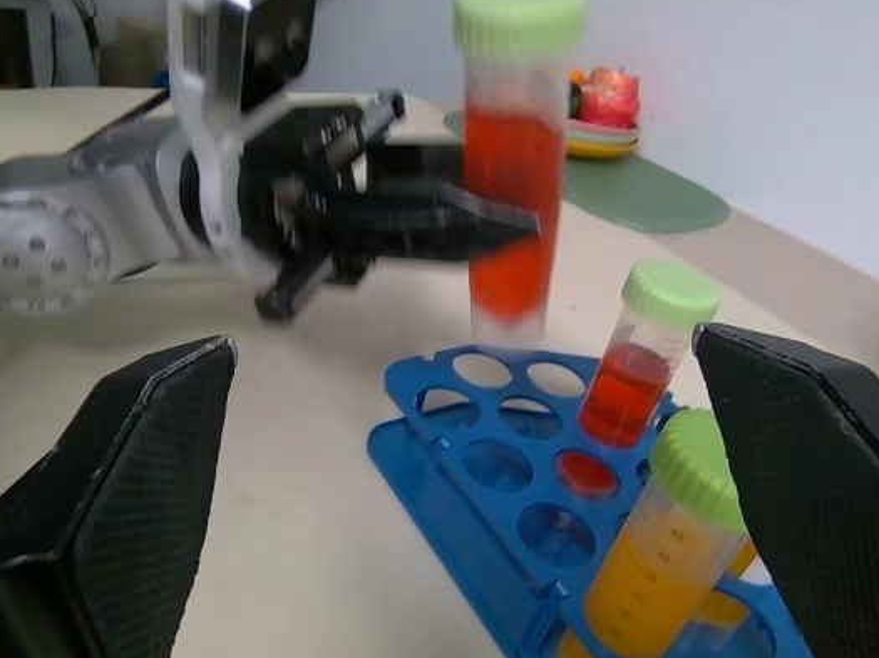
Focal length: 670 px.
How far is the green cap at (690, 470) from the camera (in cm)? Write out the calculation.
Real span: about 2.7 cm
Opposite edges: (675, 414), (705, 520)
Span in the image = sqrt((705 - 675)^2 + (520 - 414)^2) = 110 px
Distance from the camera = focal length * real span / span in the image = 670 * 2.7 / 110 = 16.4 cm
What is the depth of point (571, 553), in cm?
23.4
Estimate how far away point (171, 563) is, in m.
0.07
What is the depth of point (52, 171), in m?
0.27
